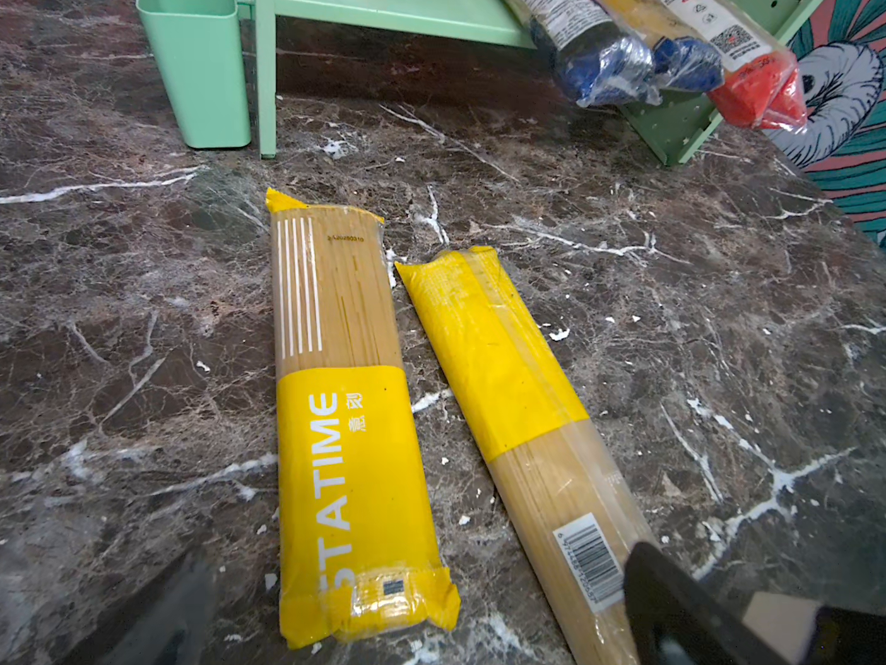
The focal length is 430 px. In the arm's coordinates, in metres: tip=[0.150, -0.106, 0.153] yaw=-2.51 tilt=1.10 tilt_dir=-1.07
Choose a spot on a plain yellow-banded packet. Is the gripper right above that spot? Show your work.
Plain yellow-banded packet: at (366, 581)
Spot straight below the gripper: (343, 608)
Gap right in the image ≈ 0.009 m
Gap up in the image ≈ 0.009 m
Image right, in the arm's axes = (cos(yaw), sin(yaw)) = (cos(-2.51), sin(-2.51)) = (-0.807, -0.590)
Image up, in the arm's axes = (-sin(yaw), cos(yaw)) = (0.590, -0.807)
Move = gap right × image right + gap up × image up = 0.009 × (-0.807, -0.590) + 0.009 × (0.590, -0.807) = (-0.002, -0.013) m
Goal = tip + move = (0.150, -0.106) + (-0.002, -0.013) = (0.148, -0.119) m
Distance to move = √((-0.002)² + (-0.013)²) = 0.013 m
Lined up (within 0.02 m)? 0.013 < 0.02, so yes
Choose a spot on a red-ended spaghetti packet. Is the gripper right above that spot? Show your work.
Red-ended spaghetti packet: at (761, 100)
Spot straight below the gripper: (343, 608)
Gap right in the image ≈ 0.299 m
Gap up in the image ≈ 0.324 m
Image right, in the arm's axes = (cos(yaw), sin(yaw)) = (cos(-2.51), sin(-2.51)) = (-0.807, -0.590)
Image up, in the arm's axes = (-sin(yaw), cos(yaw)) = (0.590, -0.807)
Move = gap right × image right + gap up × image up = 0.299 × (-0.807, -0.590) + 0.324 × (0.590, -0.807) = (-0.050, -0.438) m
Goal = tip + move = (0.150, -0.106) + (-0.050, -0.438) = (0.100, -0.544) m
Distance to move = √((-0.050)² + (-0.438)²) = 0.441 m
Lined up (within 0.02 m)? 0.441 ≥ 0.02, so no
